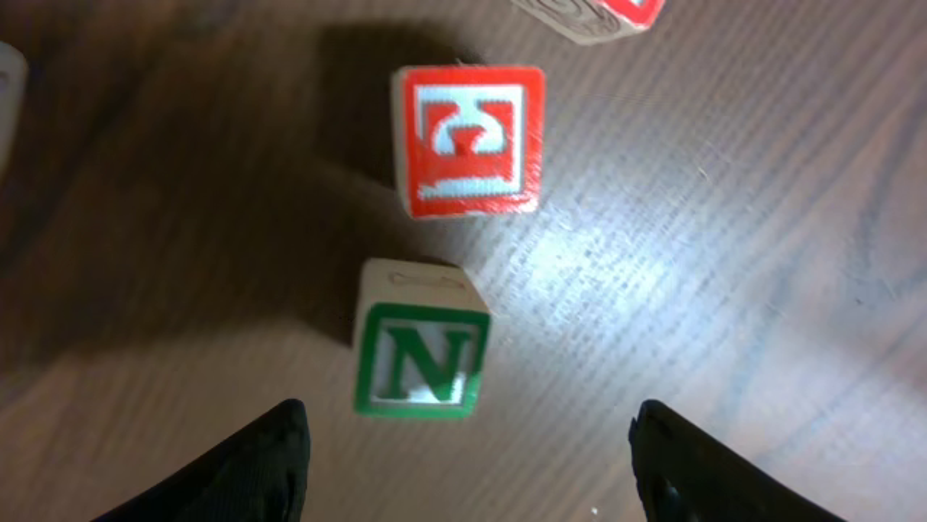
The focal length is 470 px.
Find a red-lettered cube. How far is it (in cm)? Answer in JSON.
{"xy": [468, 108], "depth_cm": 9.4}
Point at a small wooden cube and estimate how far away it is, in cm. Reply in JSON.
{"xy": [423, 319], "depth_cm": 10.6}
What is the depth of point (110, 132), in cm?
10.8
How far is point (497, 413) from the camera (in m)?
0.155
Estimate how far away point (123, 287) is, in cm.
11.8
